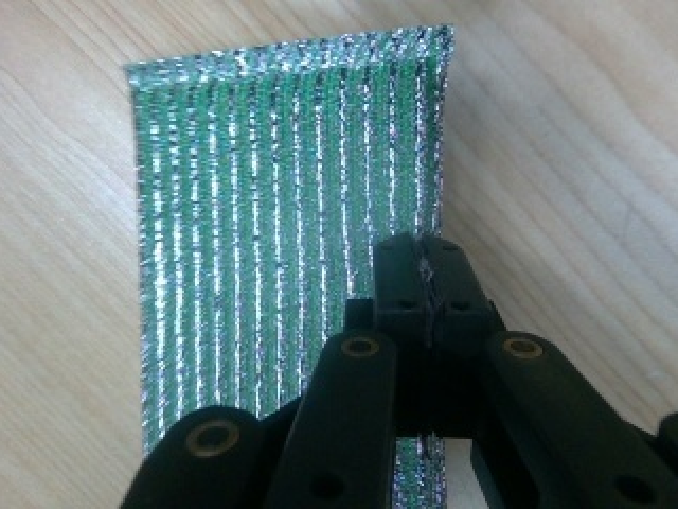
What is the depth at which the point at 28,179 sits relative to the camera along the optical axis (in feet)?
0.50

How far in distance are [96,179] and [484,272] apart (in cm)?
12.4

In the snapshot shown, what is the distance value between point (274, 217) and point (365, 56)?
1.84 inches

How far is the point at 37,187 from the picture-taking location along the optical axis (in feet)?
0.50

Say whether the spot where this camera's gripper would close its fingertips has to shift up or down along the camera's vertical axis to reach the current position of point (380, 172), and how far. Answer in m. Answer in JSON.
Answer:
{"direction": "up", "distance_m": 0.027}

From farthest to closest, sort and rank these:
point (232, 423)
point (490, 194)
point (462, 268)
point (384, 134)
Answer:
point (490, 194) → point (384, 134) → point (462, 268) → point (232, 423)

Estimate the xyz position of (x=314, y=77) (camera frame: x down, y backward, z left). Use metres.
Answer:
(-0.044, -0.115, 0.006)

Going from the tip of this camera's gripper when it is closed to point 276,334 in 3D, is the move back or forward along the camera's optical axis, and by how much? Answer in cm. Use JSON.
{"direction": "forward", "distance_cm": 1.8}

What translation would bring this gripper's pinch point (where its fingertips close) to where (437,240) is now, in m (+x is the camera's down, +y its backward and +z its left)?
(-0.010, 0.003, -0.008)

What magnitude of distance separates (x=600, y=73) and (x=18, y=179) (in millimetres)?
182

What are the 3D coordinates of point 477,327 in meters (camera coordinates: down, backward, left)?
(0.012, -0.077, -0.024)

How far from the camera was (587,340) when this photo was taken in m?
0.13

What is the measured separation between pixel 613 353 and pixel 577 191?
0.163ft

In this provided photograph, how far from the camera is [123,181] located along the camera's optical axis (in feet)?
0.49

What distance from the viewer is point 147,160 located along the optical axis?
0.12 m

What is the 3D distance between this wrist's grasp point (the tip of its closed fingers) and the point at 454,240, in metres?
0.03

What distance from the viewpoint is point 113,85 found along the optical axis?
147 mm

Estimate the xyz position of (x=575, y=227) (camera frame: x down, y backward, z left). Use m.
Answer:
(-0.008, -0.133, -0.070)

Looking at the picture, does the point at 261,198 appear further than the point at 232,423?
Yes

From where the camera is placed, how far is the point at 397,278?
3.51 inches

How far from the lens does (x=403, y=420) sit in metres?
0.08

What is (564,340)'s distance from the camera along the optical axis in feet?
0.44

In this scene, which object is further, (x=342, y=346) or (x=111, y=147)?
(x=111, y=147)

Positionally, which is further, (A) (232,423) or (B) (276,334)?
(B) (276,334)

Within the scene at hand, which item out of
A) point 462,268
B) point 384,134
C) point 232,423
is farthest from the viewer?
point 384,134

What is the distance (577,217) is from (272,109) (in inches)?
3.65

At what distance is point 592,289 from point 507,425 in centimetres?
9.0
